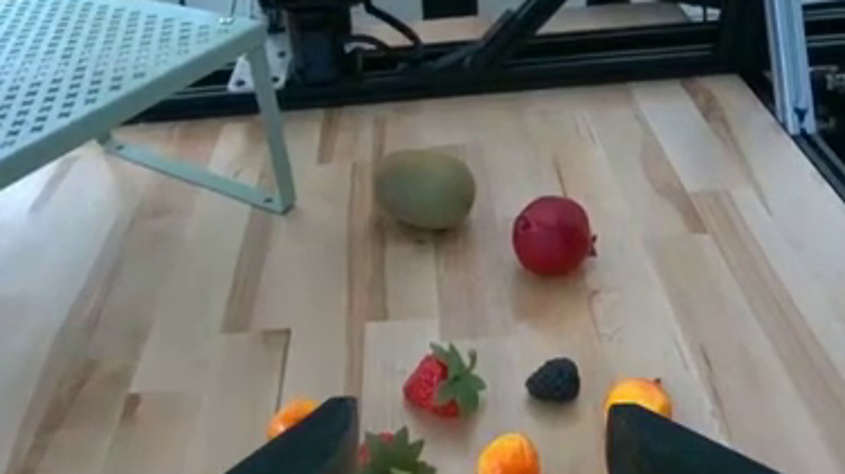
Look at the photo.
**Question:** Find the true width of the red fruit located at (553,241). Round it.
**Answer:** Just about 4 cm.

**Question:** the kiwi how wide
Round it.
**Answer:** I'd estimate 6 cm.

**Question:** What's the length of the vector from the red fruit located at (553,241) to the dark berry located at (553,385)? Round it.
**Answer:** 10 cm

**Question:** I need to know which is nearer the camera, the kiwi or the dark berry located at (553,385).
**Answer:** The dark berry is in front.

